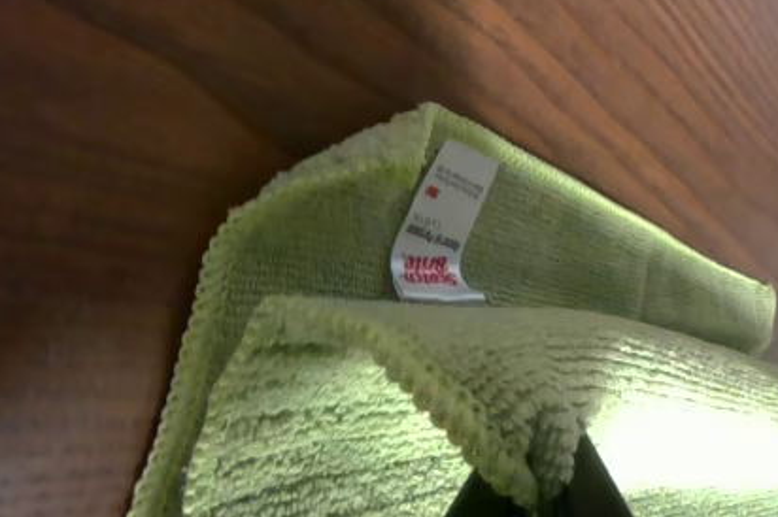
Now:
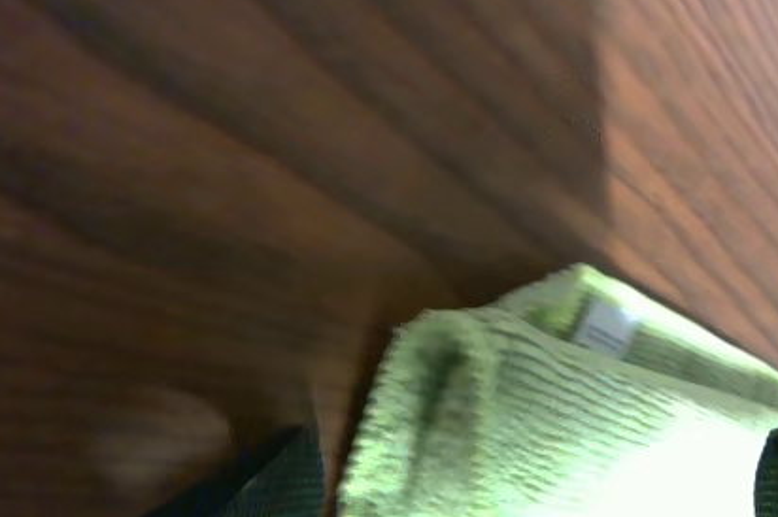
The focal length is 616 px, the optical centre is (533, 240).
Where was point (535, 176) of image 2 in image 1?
out of view
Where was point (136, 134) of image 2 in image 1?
out of view
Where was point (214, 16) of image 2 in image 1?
out of view
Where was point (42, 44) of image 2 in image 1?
out of view
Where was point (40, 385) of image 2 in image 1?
out of view
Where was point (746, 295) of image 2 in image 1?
[629, 151]
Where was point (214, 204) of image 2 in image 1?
out of view
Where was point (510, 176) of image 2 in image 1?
out of view
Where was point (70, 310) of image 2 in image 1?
out of view
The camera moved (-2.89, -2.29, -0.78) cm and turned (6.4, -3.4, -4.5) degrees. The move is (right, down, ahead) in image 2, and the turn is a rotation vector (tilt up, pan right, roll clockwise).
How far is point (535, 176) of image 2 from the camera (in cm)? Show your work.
Same point in image 1: out of view, so can't triangulate
Depth by eye ≈ 12.8 cm
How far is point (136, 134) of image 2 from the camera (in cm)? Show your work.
Same point in image 1: out of view, so can't triangulate
Depth by eye ≈ 7.6 cm
